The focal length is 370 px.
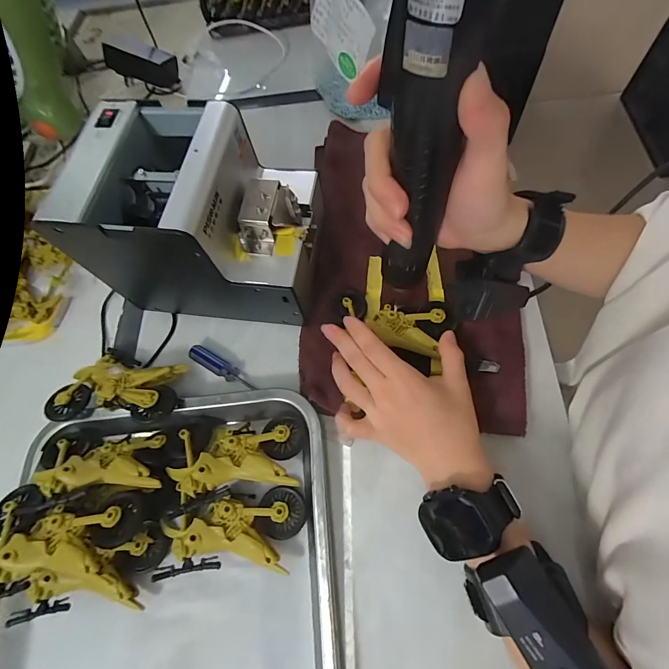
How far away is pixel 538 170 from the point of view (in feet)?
5.283

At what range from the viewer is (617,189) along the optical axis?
1.577 metres

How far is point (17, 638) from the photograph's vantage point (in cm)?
27.3

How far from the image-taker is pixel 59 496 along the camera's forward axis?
0.282 metres

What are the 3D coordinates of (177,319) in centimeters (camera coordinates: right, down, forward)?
(-16.2, -1.5, 37.9)

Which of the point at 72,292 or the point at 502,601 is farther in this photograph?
the point at 72,292

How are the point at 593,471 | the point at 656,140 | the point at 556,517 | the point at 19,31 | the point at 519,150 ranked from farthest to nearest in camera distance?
the point at 519,150 → the point at 656,140 → the point at 19,31 → the point at 556,517 → the point at 593,471

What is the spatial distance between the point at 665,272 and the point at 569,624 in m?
0.222

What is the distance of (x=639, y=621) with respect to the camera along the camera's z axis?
180 mm

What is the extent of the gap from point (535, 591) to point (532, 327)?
21.4 centimetres

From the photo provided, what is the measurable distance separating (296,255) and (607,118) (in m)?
1.781

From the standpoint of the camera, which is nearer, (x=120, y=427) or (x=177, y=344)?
(x=120, y=427)

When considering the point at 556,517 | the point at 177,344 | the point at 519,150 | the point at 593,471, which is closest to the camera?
the point at 593,471

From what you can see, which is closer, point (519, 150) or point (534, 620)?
point (534, 620)

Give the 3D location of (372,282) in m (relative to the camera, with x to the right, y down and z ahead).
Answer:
(0.038, -0.052, 0.368)

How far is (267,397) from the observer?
12.88 inches

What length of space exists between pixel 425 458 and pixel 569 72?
6.482 ft

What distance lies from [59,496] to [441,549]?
0.287 m

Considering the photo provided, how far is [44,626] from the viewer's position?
0.902 feet

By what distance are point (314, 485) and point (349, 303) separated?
0.160 m

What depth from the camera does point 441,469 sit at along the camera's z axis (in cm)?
26.2

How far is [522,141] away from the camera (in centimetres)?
153.5

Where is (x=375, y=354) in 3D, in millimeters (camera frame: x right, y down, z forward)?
(33, 16, 300)
